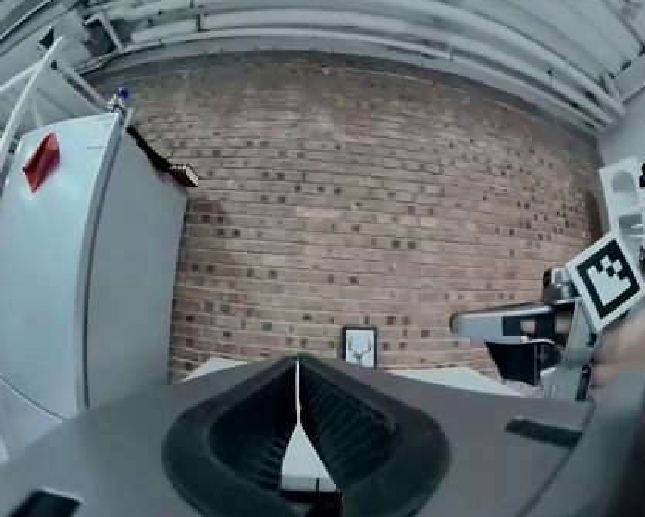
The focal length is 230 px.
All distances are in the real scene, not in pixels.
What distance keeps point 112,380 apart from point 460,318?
33.75 inches

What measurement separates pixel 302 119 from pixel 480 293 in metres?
1.297

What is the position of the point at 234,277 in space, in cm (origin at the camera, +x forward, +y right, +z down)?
(100.3, -39.5, 9.0)

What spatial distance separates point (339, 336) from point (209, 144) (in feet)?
3.779

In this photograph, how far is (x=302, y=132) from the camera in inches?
43.53

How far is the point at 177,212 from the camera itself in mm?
871

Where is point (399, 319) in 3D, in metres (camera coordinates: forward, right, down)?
(1.062, 0.360, 0.284)

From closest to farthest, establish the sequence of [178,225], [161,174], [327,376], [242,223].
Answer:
[327,376], [161,174], [178,225], [242,223]

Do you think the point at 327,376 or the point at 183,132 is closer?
the point at 327,376

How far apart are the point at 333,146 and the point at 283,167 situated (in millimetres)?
279

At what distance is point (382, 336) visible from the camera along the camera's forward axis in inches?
41.16

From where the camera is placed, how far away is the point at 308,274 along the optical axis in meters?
1.039

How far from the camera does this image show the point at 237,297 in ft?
3.268

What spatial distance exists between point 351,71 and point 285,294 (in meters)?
1.347

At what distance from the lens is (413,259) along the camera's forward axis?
3.596ft

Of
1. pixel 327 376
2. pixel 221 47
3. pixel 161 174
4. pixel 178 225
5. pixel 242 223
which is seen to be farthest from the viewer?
pixel 221 47

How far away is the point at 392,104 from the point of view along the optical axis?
1.181 m

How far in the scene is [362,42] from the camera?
1135 mm

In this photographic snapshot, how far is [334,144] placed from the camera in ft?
3.659

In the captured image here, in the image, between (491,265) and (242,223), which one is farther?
(491,265)

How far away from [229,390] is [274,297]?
0.964 metres

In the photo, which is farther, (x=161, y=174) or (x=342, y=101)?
(x=342, y=101)

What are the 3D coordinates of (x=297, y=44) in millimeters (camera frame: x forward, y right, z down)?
(1157, -122, -1370)
